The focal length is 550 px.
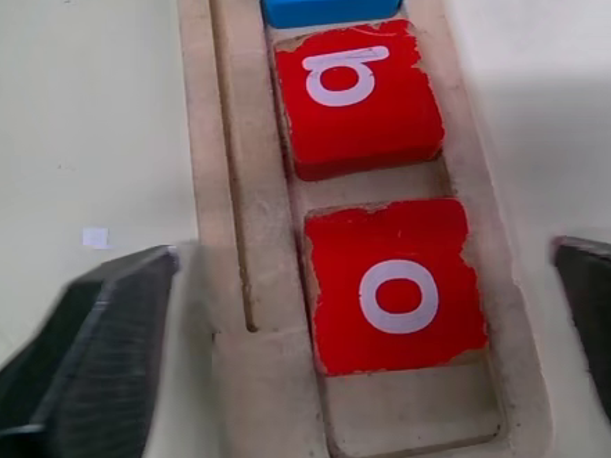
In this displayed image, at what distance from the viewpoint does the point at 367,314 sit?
96 mm

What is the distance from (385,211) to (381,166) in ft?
0.043

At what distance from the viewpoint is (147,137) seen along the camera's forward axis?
0.394ft

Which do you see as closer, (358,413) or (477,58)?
(358,413)

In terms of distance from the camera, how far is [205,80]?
0.392 ft

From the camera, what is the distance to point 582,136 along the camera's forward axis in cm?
11.9

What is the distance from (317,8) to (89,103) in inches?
2.19

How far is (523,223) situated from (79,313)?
8.5 cm

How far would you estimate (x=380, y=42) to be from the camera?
4.51 inches

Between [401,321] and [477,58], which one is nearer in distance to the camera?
[401,321]

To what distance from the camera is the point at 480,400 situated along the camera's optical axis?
0.096m

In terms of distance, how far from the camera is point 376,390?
0.320ft

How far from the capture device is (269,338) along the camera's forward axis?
0.333 feet

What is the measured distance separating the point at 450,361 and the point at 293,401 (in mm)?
29

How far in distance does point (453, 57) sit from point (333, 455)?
0.281ft

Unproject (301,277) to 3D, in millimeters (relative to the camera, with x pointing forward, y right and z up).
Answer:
(105, -1, -9)

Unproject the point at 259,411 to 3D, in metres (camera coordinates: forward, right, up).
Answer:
(0.098, -0.008, -0.033)

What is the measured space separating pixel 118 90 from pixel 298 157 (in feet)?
0.157

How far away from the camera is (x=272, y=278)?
10.5 centimetres

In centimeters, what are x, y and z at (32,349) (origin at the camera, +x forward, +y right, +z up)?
(6.5, -3.2, -1.4)
